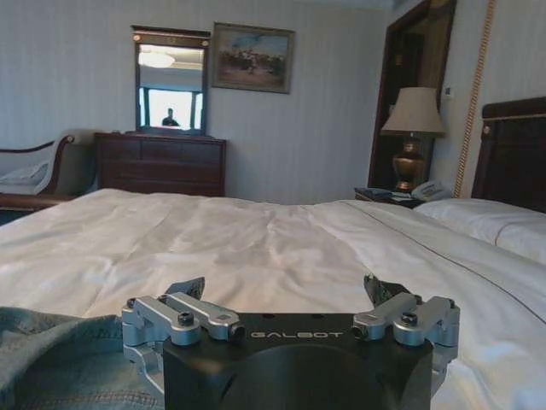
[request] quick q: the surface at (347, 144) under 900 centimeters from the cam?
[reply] yes
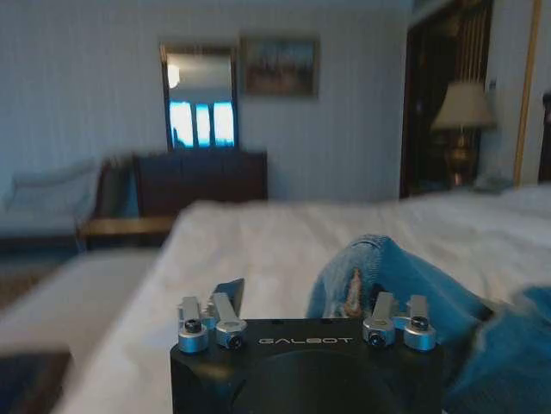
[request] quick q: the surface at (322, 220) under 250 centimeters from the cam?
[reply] yes
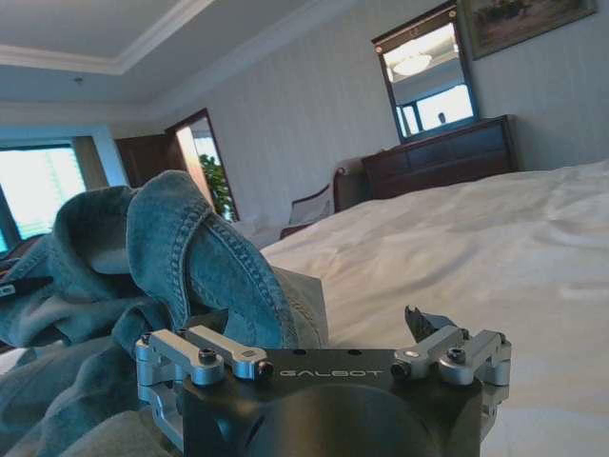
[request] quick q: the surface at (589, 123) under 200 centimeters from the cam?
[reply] no
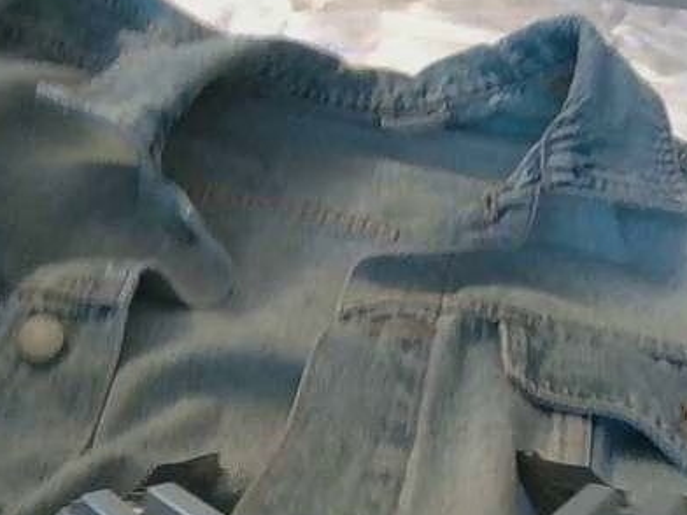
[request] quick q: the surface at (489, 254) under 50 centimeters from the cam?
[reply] yes
